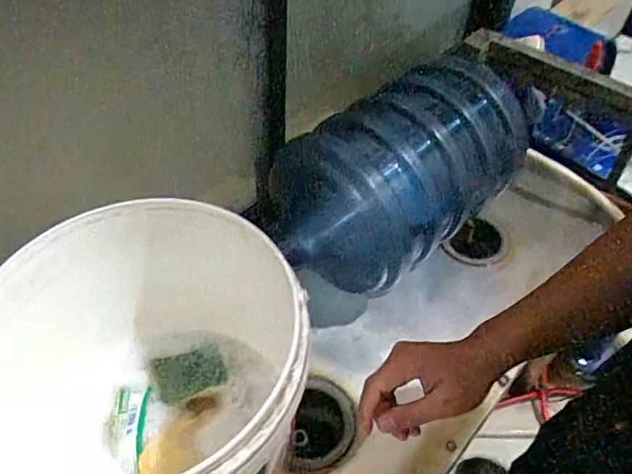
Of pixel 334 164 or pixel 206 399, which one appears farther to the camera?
pixel 334 164

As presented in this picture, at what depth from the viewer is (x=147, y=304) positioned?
0.662 m

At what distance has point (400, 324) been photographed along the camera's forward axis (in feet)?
2.787

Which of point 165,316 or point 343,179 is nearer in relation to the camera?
point 165,316

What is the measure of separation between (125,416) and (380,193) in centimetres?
47.6

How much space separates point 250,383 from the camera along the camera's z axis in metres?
0.705

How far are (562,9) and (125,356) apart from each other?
6.030 feet

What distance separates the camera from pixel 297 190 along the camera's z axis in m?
0.776

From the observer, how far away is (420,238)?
87.1cm

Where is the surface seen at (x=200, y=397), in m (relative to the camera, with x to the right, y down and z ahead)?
(-0.149, 0.207, 0.685)

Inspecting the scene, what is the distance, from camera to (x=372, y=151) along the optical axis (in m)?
0.787

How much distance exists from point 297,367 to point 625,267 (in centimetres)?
32.0

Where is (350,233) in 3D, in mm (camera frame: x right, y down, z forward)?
(54, -6, 835)

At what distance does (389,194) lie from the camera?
0.833m

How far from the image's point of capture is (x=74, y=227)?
544mm

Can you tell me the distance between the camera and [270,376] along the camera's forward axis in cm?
71.6

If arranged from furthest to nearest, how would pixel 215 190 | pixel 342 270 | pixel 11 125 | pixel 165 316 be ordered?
pixel 342 270
pixel 215 190
pixel 165 316
pixel 11 125

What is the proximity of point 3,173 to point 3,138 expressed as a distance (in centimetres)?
5.0

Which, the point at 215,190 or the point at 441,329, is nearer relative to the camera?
the point at 215,190

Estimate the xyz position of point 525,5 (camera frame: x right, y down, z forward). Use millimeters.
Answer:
(520, -574, 1315)

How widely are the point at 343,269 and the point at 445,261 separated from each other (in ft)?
0.596

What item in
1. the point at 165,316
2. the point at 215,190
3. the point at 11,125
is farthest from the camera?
the point at 215,190

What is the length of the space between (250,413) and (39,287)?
297 millimetres
